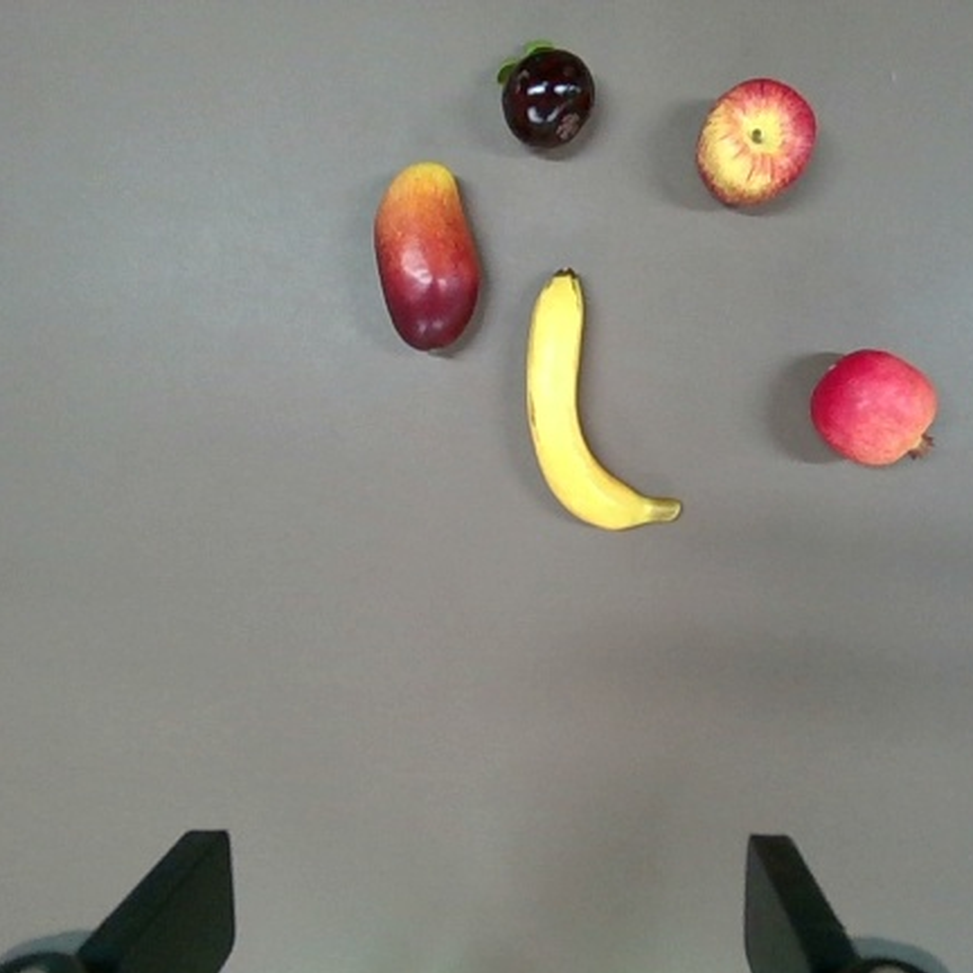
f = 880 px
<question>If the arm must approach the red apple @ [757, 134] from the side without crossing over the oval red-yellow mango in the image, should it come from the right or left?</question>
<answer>right</answer>
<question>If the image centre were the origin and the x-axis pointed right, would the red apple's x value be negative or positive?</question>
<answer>positive</answer>
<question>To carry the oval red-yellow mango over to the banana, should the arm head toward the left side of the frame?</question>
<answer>no</answer>
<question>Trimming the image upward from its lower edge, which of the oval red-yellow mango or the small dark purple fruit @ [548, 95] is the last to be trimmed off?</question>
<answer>the small dark purple fruit</answer>
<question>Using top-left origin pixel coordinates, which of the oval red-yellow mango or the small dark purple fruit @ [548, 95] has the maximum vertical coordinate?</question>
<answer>the oval red-yellow mango</answer>
